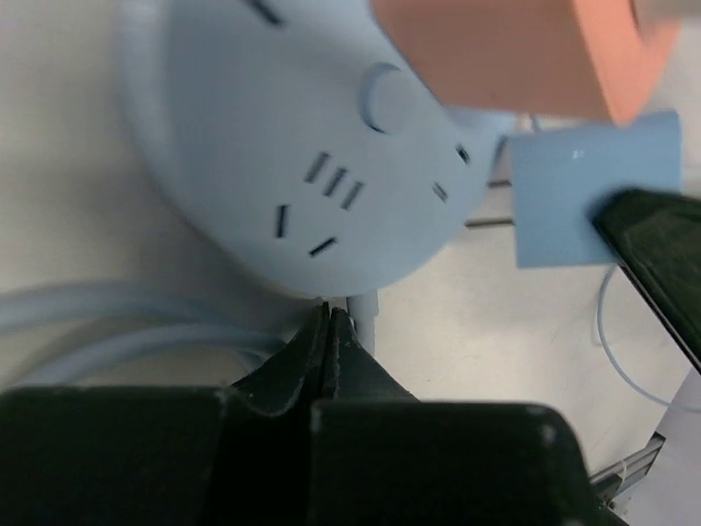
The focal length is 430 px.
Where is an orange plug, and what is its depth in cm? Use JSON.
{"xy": [451, 49], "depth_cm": 8.7}
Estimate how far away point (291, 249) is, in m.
0.107
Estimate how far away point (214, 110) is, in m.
0.087
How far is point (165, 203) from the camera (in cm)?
10.8
